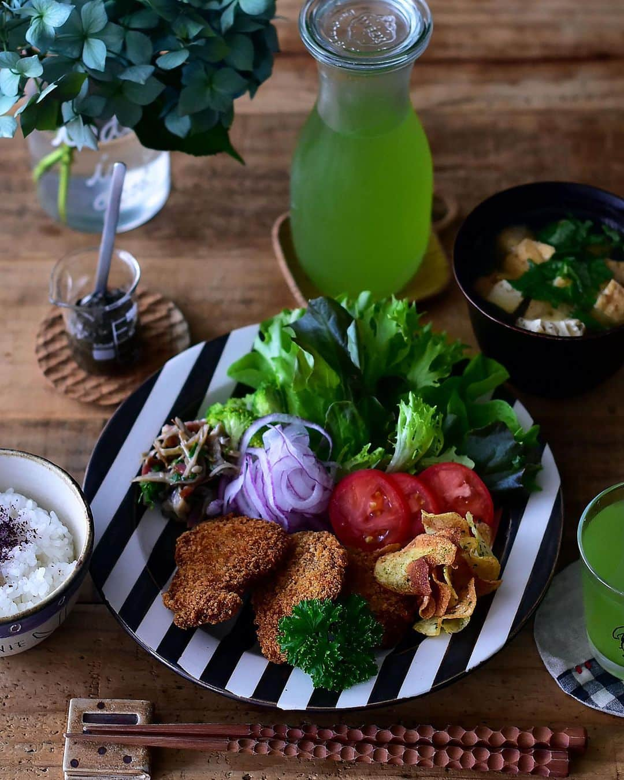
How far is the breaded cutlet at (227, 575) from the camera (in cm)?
76.5
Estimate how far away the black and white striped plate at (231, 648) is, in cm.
78.0
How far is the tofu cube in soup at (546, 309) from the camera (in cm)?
86.4
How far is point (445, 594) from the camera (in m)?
0.76
